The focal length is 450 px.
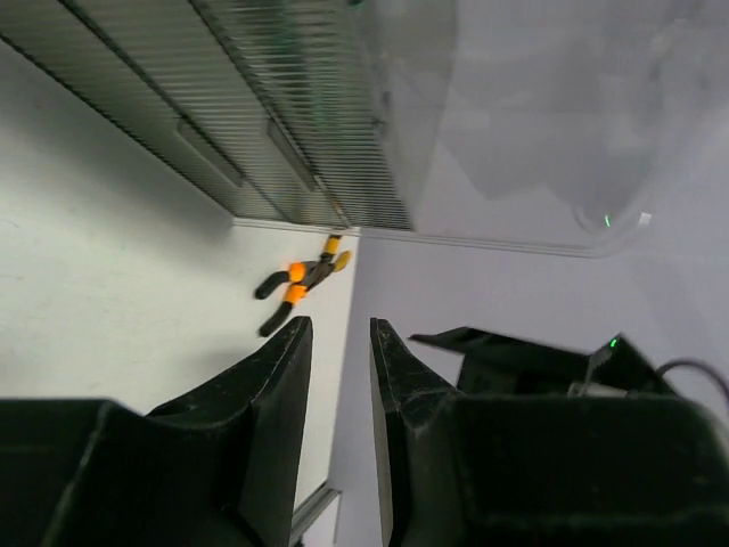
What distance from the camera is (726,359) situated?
0.699m

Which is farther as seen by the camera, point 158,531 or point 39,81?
point 39,81

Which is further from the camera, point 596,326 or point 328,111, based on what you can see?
point 596,326

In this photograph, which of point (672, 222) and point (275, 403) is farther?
point (672, 222)

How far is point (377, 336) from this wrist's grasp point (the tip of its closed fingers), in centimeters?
2.9

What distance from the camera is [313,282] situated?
57.2 centimetres

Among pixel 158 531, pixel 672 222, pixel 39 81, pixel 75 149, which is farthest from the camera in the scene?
pixel 672 222

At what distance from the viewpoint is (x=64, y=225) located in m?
0.231

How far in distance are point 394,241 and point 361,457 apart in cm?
40.5

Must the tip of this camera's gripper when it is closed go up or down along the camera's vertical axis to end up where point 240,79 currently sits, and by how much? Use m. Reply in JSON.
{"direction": "up", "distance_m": 0.100}

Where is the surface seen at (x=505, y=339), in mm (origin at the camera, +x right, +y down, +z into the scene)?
(116, 48, 348)

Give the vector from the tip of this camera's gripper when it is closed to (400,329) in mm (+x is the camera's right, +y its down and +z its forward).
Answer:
(88, 80, 683)

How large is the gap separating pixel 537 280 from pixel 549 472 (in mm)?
810

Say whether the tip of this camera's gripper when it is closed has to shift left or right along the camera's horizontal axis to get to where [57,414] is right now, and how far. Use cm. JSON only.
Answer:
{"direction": "left", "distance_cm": 1.8}

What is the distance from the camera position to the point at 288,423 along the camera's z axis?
10.7 cm

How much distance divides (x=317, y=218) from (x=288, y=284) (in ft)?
0.615

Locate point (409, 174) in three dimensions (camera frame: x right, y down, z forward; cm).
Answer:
(3.3, -6.4, 27.9)

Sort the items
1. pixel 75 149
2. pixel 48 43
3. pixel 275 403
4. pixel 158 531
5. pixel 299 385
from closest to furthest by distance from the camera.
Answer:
1. pixel 158 531
2. pixel 275 403
3. pixel 299 385
4. pixel 48 43
5. pixel 75 149

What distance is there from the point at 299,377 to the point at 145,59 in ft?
0.486

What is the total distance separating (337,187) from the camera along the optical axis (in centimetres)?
28.5

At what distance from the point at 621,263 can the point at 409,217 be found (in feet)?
1.965

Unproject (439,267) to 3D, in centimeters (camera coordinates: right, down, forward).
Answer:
(15.3, -1.9, 82.4)

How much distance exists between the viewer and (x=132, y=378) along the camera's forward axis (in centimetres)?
29.0

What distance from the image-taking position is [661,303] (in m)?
0.731

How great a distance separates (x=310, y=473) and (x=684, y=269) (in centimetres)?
68.3

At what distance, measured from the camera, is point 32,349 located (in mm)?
220

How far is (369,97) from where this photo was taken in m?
0.200
